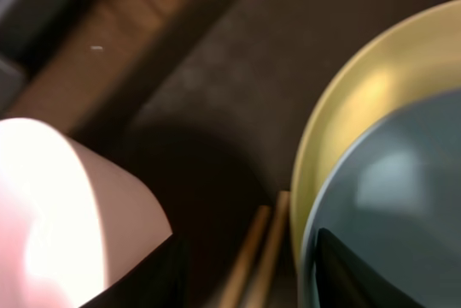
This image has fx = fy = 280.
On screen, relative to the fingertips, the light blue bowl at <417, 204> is higher.
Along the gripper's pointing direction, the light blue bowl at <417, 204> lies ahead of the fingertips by 0.8 inches.
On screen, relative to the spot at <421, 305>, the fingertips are higher.
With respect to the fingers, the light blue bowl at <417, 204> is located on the right.
